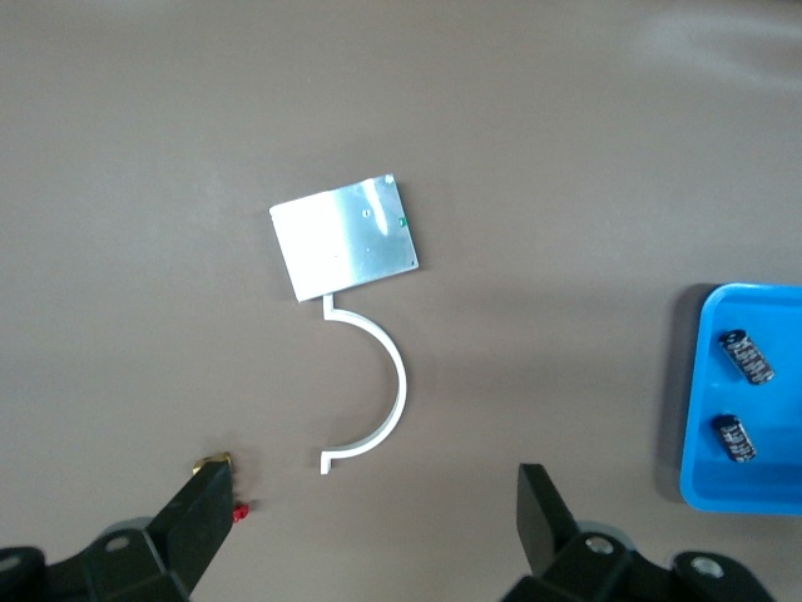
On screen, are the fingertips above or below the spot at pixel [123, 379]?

Below

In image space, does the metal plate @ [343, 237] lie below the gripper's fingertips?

No

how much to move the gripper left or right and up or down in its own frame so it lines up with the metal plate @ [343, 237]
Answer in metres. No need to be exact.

Left by 0.05 metres / up by 0.10 metres

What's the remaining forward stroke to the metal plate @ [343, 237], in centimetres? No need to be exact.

34 centimetres

